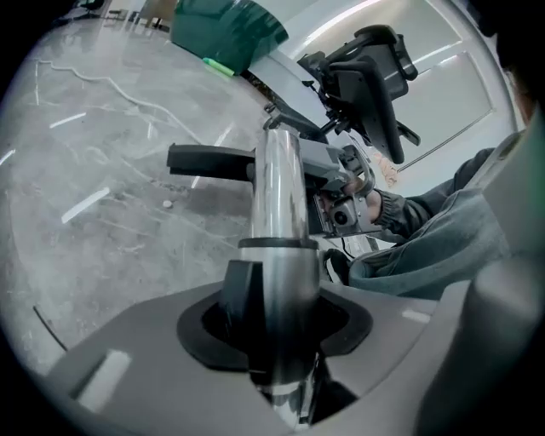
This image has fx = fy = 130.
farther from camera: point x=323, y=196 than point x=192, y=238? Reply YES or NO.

YES

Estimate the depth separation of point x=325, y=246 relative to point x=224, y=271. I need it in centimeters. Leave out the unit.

22.8

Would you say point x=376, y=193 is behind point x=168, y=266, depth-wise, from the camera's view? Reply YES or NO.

YES

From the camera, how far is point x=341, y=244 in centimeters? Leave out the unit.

47.9

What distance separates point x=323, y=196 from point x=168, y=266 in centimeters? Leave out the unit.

21.4

